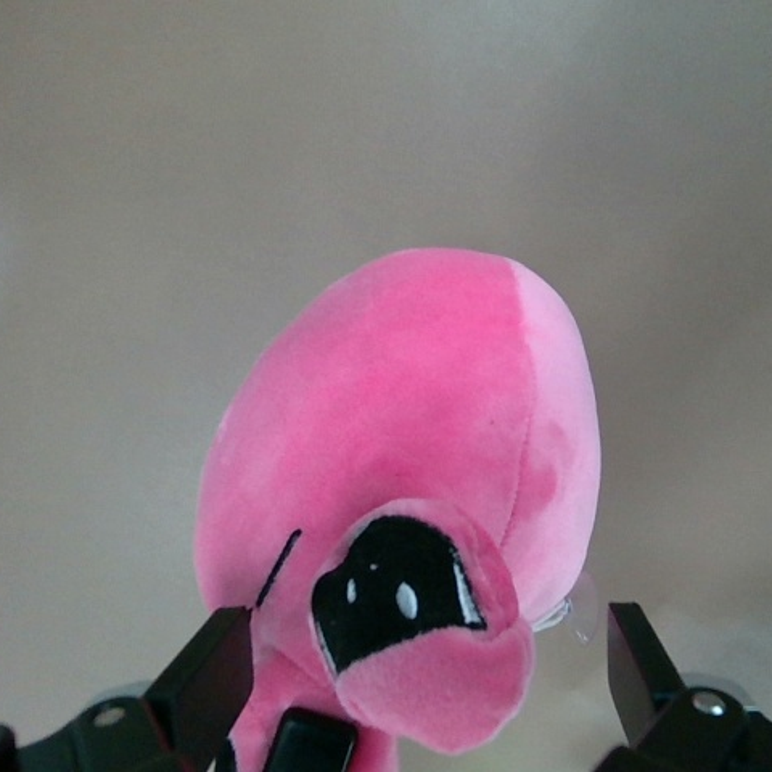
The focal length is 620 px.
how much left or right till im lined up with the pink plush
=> Around 0.8 centimetres left.
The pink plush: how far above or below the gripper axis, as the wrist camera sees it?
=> Estimate: 3.3 centimetres up.
